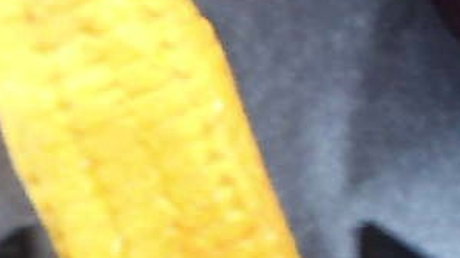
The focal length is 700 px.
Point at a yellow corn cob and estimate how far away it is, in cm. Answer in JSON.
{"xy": [102, 68], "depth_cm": 10.6}
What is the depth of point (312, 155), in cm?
14.8
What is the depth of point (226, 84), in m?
0.115
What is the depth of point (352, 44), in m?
0.146
